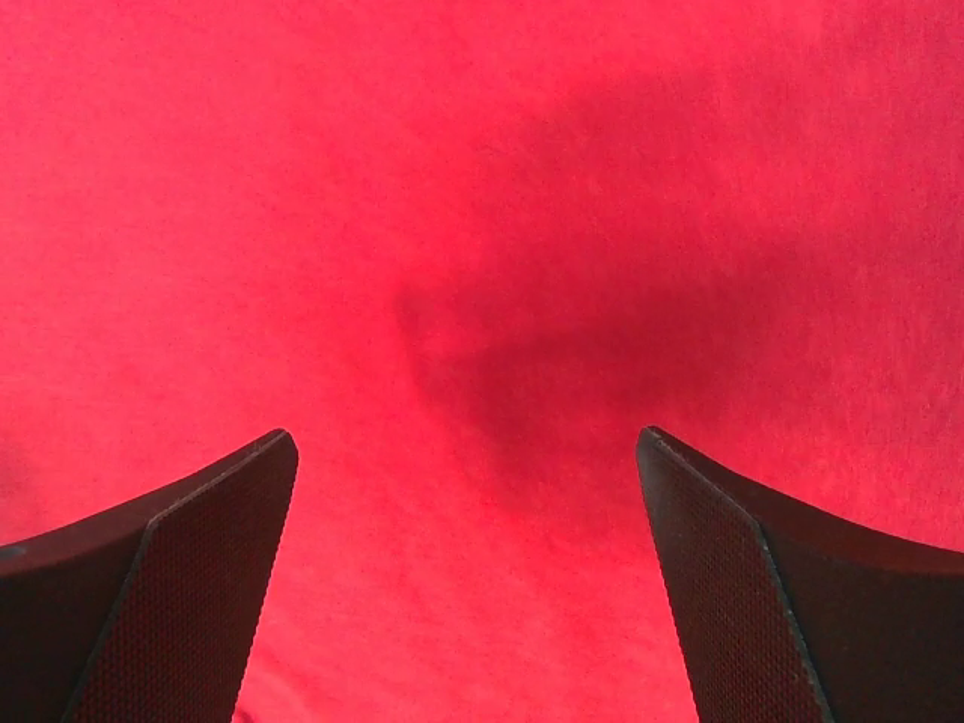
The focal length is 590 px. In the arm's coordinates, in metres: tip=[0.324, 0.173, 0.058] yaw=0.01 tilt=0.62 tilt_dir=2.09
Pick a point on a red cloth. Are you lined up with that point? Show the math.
Red cloth: at (457, 241)
Where the gripper would land if lowered straight down: (507, 387)
Error right in the image ≈ -0.016 m
Error up in the image ≈ 0.044 m
Image right, in the arm's axes = (cos(yaw), sin(yaw)) = (cos(0.01), sin(0.01)) = (1.000, 0.010)
Image up, in the arm's axes = (-sin(yaw), cos(yaw)) = (-0.010, 1.000)
Move = error right · image right + error up · image up = -0.016 · (1.000, 0.010) + 0.044 · (-0.010, 1.000) = (-0.016, 0.044) m
New position = tip + move = (0.324, 0.173) + (-0.016, 0.044) = (0.308, 0.217) m
Length of the move = √((-0.016)² + 0.044²) = 0.047 m
Lined up (within 0.02 m)? 0.047 ≥ 0.02, so no
